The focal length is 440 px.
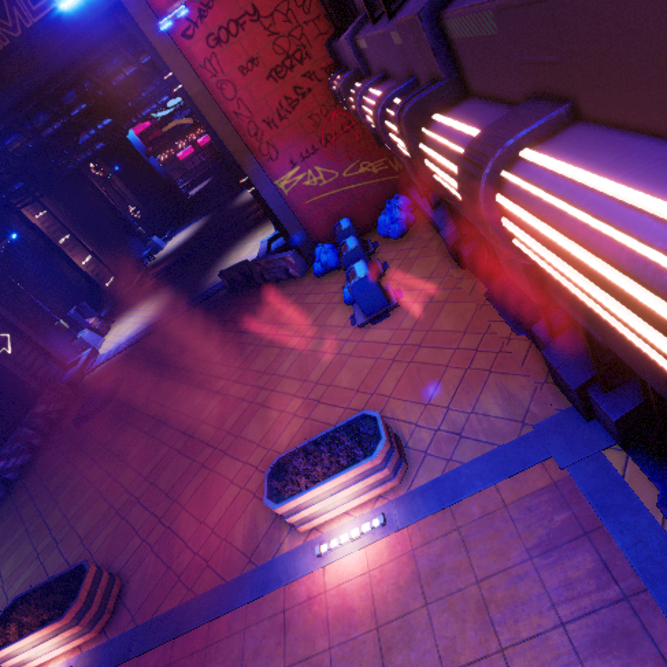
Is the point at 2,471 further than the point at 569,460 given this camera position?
Yes

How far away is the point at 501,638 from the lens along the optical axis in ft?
16.2

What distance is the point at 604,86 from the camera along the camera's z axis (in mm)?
1845

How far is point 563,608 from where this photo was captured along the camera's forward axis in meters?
4.79

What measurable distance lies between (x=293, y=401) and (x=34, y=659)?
20.9ft

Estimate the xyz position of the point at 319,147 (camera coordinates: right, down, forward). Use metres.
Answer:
(-0.40, -5.73, 13.06)

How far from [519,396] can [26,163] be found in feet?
65.2

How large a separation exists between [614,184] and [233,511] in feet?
28.4

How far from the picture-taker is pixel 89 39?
45.6 ft

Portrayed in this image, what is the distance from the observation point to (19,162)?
1801 cm

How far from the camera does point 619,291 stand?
5.09 feet

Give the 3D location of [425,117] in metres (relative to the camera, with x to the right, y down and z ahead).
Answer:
(0.80, -1.88, 3.64)

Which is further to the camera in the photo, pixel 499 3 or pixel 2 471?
pixel 2 471

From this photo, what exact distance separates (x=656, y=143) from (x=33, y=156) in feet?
75.5

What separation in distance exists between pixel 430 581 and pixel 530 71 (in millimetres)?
5754

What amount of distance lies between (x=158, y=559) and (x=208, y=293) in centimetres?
1195

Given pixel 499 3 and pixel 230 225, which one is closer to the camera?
pixel 499 3

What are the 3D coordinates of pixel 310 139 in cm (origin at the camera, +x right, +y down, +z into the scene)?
(-69, -592, 1291)

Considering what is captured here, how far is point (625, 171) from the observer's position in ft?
5.48

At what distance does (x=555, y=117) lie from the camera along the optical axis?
7.18 ft

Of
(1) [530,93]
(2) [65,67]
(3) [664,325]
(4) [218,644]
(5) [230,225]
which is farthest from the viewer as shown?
(5) [230,225]

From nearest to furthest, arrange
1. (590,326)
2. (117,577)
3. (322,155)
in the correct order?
(590,326), (117,577), (322,155)

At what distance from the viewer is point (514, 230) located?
2325mm
